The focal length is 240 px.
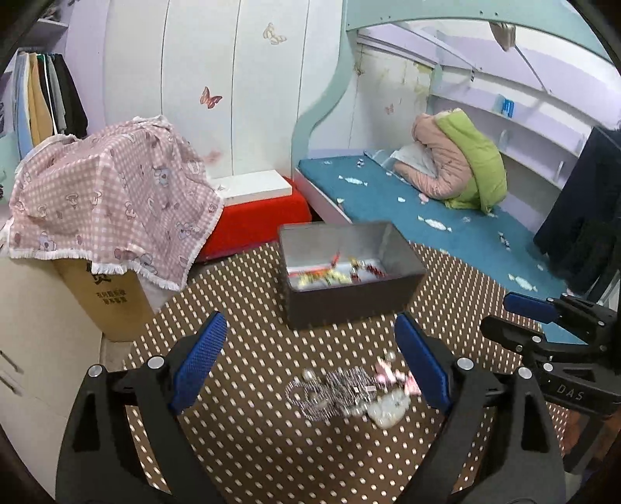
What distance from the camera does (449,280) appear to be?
307mm

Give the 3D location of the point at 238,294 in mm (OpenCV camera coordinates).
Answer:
(-85, 53, 269)

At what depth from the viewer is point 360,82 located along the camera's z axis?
1.264 meters

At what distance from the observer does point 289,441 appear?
0.486 feet

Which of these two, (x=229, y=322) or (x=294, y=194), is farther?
(x=294, y=194)

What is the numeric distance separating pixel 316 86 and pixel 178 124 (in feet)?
2.713

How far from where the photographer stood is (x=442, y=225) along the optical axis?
98.8cm

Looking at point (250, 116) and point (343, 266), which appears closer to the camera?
point (343, 266)

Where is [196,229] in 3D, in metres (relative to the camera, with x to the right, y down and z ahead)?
(-0.537, -0.094, 1.032)

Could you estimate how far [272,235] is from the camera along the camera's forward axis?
1307mm

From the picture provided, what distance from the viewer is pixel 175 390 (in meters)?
0.057

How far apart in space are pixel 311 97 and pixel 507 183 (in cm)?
142.4

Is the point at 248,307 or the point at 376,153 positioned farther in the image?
the point at 376,153

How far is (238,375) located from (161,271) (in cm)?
61.5

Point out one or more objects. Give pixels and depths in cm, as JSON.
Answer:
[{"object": "dark open box", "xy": [349, 271], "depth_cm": 30.6}, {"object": "pink checked cloth", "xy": [109, 202], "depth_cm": 45.2}, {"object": "blue cover", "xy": [446, 217], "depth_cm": 104.5}, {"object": "red stool", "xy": [256, 217], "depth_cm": 119.8}, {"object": "pink-green jacket", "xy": [458, 159], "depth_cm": 102.2}, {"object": "brown dotted table", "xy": [252, 427], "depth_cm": 15.5}]

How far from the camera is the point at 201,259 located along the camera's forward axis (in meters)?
1.201

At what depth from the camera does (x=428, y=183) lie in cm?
118.3

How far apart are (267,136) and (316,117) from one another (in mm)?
324
